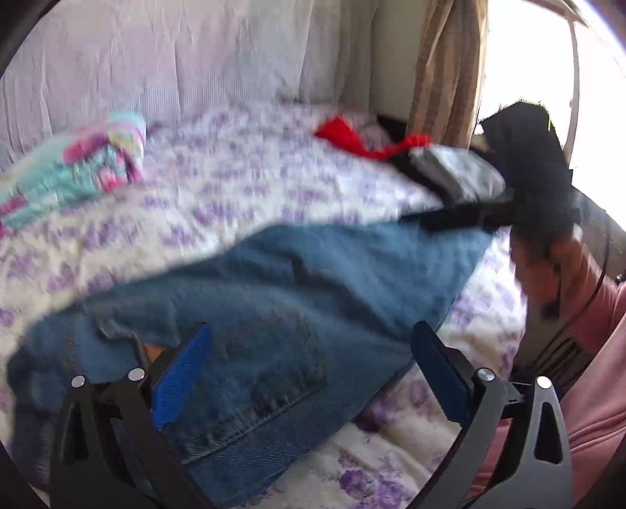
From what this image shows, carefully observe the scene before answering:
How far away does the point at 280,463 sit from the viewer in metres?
0.071

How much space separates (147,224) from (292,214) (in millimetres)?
197

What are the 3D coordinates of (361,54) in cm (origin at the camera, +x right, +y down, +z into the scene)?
(24.5, -98.4, 84.4)

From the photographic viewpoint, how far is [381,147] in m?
0.895

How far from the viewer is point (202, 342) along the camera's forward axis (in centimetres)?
9.3

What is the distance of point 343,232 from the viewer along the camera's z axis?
250 mm

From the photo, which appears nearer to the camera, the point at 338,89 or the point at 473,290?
the point at 473,290

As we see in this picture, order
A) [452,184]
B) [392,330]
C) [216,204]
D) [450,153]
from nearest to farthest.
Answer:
[392,330]
[216,204]
[452,184]
[450,153]

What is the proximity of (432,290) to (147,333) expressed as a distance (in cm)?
23.8

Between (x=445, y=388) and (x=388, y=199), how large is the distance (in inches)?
16.69

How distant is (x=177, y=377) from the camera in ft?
0.222

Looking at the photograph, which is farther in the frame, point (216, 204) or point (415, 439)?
point (216, 204)

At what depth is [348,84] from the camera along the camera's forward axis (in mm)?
923

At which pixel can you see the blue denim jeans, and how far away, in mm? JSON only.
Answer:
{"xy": [297, 297], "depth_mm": 183}

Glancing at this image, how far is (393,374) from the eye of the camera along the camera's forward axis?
0.132 m

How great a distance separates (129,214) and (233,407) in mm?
289

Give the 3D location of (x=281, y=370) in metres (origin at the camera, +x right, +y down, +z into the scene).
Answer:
(-0.016, 0.060, 0.117)

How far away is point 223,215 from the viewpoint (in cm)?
30.5
